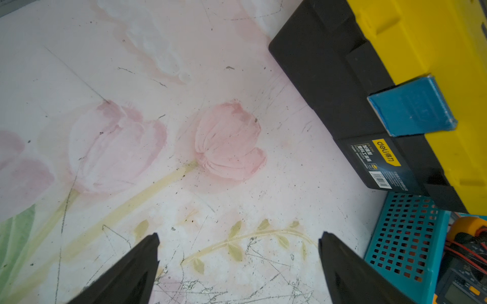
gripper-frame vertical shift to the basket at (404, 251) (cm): 17.9 down
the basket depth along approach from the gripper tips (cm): 11.4
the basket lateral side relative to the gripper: right
